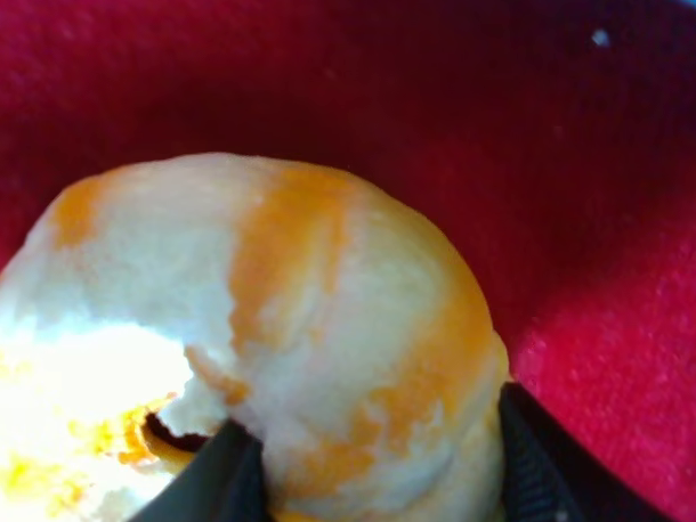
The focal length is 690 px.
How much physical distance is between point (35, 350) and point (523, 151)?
87 millimetres

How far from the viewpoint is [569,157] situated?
0.421 ft

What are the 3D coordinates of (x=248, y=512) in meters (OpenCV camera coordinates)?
(-0.012, 0.030, 0.084)

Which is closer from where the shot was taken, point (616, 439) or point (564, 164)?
point (564, 164)

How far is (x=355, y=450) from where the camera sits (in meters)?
0.088

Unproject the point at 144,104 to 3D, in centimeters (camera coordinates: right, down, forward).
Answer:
(-3.4, -2.6, 11.8)

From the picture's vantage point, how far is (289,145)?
122 millimetres

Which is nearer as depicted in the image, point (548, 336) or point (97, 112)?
point (97, 112)

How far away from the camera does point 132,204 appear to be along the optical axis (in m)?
0.096

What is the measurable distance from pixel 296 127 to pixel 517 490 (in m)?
0.069

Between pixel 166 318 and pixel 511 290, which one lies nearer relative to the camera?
pixel 166 318

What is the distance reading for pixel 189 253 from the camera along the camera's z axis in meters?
0.091

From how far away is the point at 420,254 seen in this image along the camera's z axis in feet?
0.327

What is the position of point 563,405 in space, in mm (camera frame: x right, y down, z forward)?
(48, 32, 155)

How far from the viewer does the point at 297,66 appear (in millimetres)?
117

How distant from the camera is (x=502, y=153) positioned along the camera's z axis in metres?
0.127

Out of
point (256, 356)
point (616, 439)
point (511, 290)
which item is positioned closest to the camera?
point (256, 356)

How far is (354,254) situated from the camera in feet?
0.312

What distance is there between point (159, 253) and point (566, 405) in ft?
0.336

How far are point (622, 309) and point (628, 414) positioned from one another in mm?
28

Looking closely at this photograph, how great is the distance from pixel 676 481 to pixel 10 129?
6.41 inches

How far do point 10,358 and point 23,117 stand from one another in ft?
0.139

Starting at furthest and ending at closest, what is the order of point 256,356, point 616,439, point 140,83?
point 616,439 → point 140,83 → point 256,356
